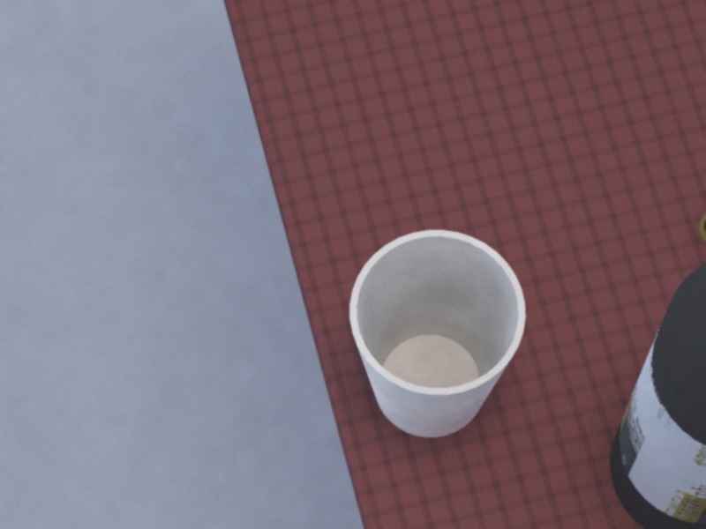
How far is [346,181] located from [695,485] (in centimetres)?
25.8

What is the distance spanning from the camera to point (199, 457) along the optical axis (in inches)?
71.20

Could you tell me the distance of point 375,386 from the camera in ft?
3.068

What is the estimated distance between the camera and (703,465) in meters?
0.849

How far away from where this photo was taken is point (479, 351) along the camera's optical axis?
98.2 cm

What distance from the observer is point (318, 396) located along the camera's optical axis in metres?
1.829

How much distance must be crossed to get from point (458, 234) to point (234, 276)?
0.972 meters

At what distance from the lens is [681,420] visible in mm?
823

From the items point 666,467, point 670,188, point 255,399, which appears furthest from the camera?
point 255,399

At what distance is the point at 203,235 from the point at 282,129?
84.8 centimetres

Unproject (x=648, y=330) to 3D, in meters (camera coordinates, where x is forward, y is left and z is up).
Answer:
(1.005, -0.145, -0.032)

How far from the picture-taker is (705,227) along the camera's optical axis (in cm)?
101.6

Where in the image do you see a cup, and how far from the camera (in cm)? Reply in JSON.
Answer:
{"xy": [435, 328], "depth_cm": 99.4}

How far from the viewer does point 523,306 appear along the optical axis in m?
0.899

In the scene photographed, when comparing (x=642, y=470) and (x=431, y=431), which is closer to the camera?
(x=642, y=470)

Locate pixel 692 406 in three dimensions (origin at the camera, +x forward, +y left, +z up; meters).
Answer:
(0.802, -0.133, -0.056)

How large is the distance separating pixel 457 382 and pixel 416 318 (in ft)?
0.125

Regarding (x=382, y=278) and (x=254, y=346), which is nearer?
(x=382, y=278)
